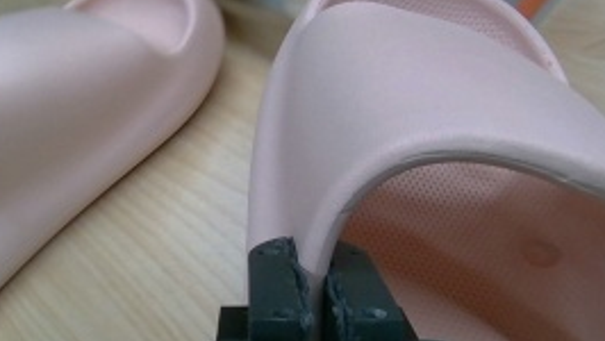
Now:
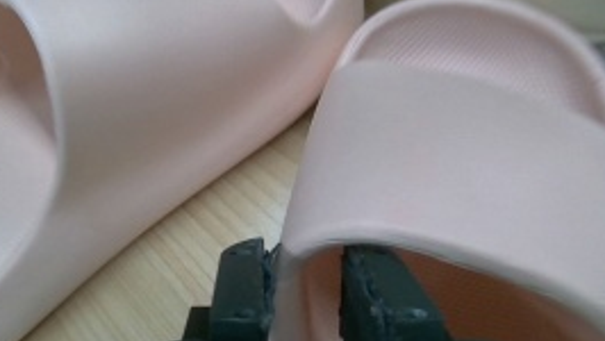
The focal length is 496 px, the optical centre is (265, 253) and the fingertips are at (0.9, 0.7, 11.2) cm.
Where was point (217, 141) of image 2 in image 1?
[110, 149]
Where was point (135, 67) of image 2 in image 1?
[30, 98]
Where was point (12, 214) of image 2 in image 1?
out of view
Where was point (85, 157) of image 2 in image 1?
[2, 170]
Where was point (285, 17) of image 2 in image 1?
[150, 49]
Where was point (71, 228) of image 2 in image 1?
out of view
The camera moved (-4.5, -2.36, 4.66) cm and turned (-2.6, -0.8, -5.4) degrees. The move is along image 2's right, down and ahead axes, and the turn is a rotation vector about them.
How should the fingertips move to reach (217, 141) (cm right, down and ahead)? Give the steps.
Same point in image 1: (110, 149)
Lens distortion: small
Corrected for the turn = (110, 149) rotated by (2.6, 0.8, 5.4) degrees = (127, 112)
Disparity in x = 127 - 217 = -90 px
Pixels from centre = 127 - 265 = -138 px
Depth = (focal length * move right - pixels from centre * move ahead) / disparity = (496 * (-4.5) - (-138) * 4.66) / (-90) = (-2232 - (-643.08)) / (-90) = -1588.92 / (-90) = 17.7 cm
Right of the camera = (x - centre x) * depth / focal length = (217 - 265) * 17.7 / 496 = -1.7 cm
Down from the camera = (y - centre y) * depth / focal length = (141 - 253) * 17.7 / 496 = -4.0 cm
From the fingertips = (right, down, depth) - fingertips = (-1.7, -4.0, 17.7) - (0.9, 0.7, 11.2) = (-2.6, -4.7, 6.5) cm
Between the fingers? no
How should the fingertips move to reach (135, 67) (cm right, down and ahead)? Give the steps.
Same point in image 1: (30, 98)
Lens distortion: small
Corrected for the turn = (30, 98) rotated by (2.6, 0.8, 5.4) degrees = (51, 53)
Disparity in x = 51 - 135 = -84 px
Pixels from centre = 51 - 265 = -214 px
Depth = (focal length * move right - pixels from centre * move ahead) / disparity = (496 * (-4.5) - (-214) * 4.66) / (-84) = (-2232 - (-997.24)) / (-84) = -1234.76 / (-84) = 14.7 cm
Right of the camera = (x - centre x) * depth / focal length = (135 - 265) * 14.7 / 496 = -3.9 cm
Down from the camera = (y - centre y) * depth / focal length = (67 - 253) * 14.7 / 496 = -5.5 cm
From the fingertips = (right, down, depth) - fingertips = (-3.9, -5.5, 14.7) - (0.9, 0.7, 11.2) = (-4.8, -6.2, 3.5) cm
Between the fingers? no
